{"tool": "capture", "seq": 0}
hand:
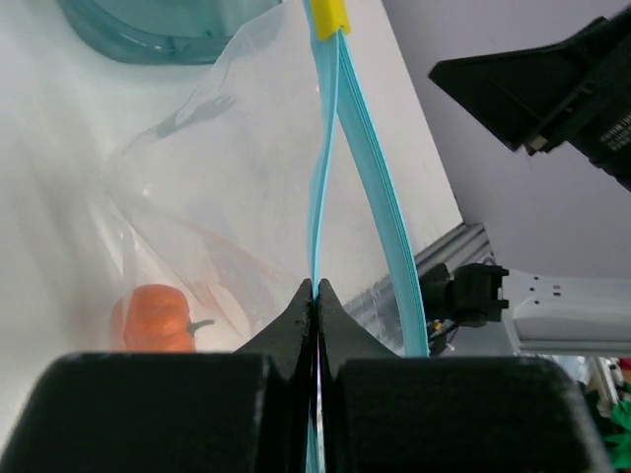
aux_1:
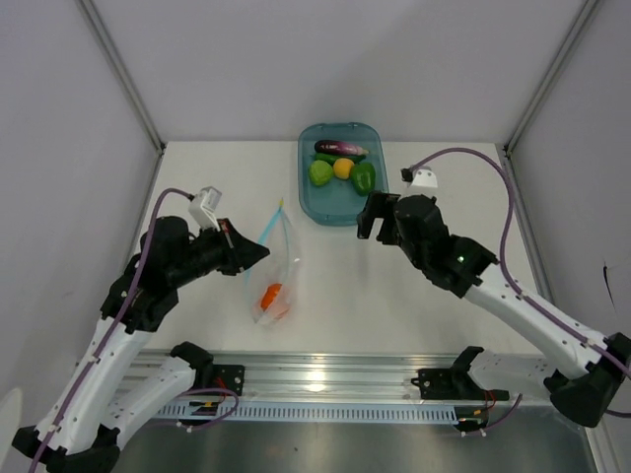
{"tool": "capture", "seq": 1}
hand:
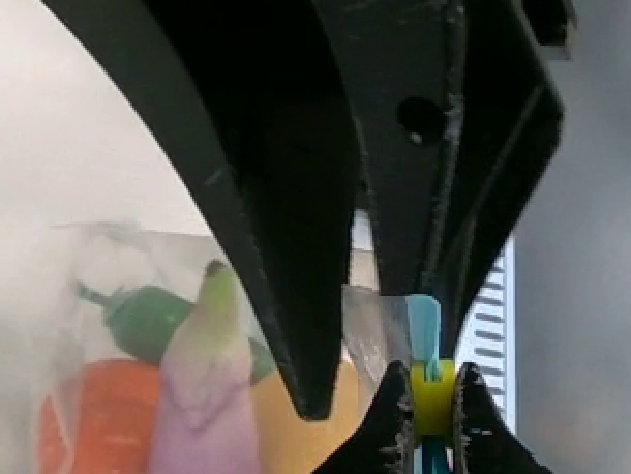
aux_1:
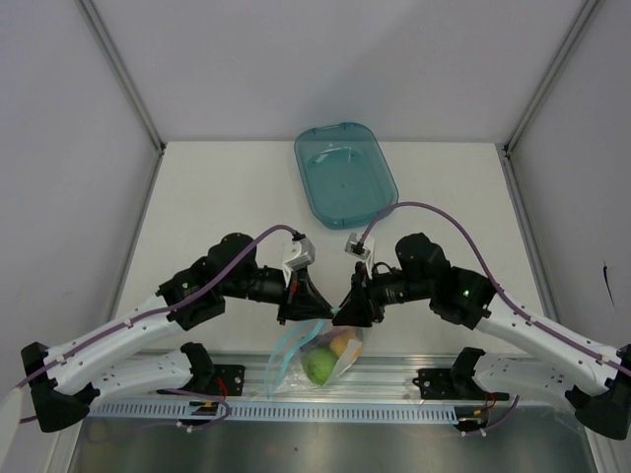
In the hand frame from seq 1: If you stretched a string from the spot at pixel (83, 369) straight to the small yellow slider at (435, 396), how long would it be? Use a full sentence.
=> The segment joining the spot at pixel (83, 369) and the small yellow slider at (435, 396) has a length of 29.5 cm.
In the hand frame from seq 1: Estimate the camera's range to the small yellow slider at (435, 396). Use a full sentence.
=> From where the picture was taken, the small yellow slider at (435, 396) is about 12.9 cm away.
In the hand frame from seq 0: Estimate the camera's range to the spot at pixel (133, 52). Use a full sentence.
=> The range from the camera to the spot at pixel (133, 52) is 39.3 cm.
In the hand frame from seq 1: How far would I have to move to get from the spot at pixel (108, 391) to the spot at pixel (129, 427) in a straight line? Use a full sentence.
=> The 3D distance between the spot at pixel (108, 391) and the spot at pixel (129, 427) comes to 1.9 cm.
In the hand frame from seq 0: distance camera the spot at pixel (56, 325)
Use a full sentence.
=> Measured from the camera, the spot at pixel (56, 325) is 32.5 cm away.
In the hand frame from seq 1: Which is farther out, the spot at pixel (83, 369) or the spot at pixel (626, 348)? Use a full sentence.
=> In terms of distance to the camera, between the spot at pixel (83, 369) and the spot at pixel (626, 348) the larger belongs to the spot at pixel (626, 348).
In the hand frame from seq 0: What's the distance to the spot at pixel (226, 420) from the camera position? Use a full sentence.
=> The camera sees the spot at pixel (226, 420) at a depth of 3.1 cm.
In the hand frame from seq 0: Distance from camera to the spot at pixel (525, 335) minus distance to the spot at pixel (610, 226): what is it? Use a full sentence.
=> With the spot at pixel (610, 226) set to zero depth, the spot at pixel (525, 335) sits at 16.6 cm.
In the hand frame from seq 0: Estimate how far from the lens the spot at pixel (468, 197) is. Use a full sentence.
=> From where the picture was taken, the spot at pixel (468, 197) is about 87.4 cm away.
